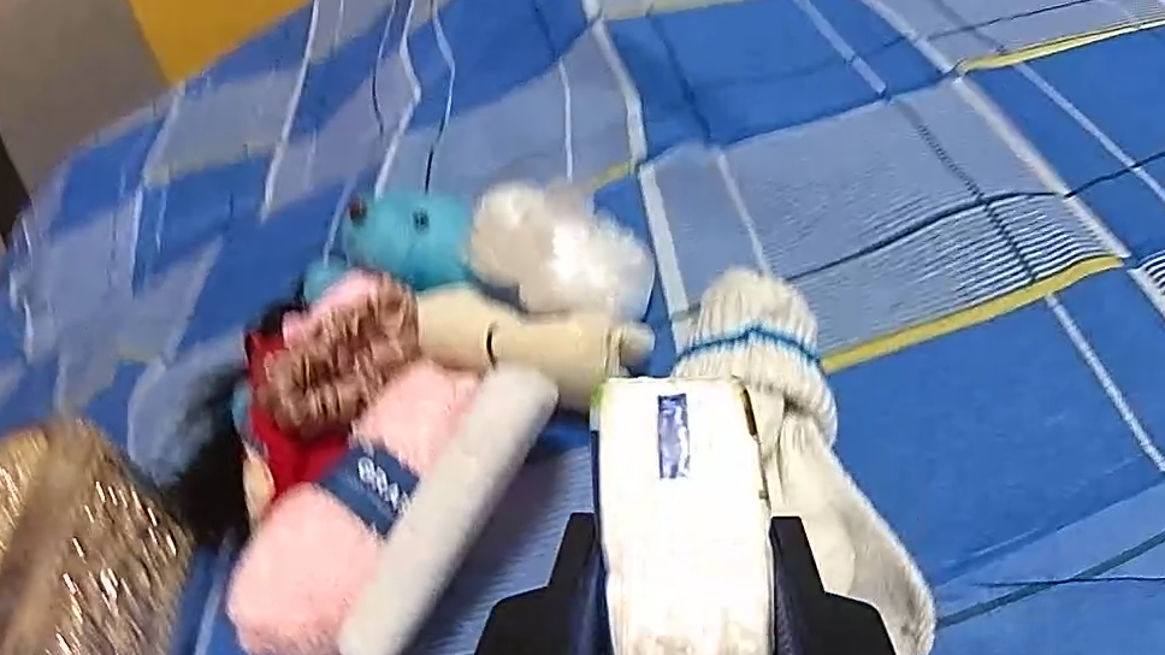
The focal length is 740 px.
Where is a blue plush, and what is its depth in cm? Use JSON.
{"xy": [401, 235], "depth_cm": 30.3}
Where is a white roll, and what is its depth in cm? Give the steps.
Position in the image: (682, 490)
Opposite edges: (602, 550), (768, 540)
Apparent span = sqrt((768 - 602)^2 + (550 - 540)^2) = 166 px
Actual span ≈ 2.5 cm
Distance = focal length * actual span / apparent span = 740 * 2.5 / 166 = 11.1 cm
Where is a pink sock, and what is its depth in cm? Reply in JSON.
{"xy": [314, 544], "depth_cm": 20.6}
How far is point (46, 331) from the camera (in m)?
0.552
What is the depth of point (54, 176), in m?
0.676
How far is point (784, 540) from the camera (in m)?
0.109
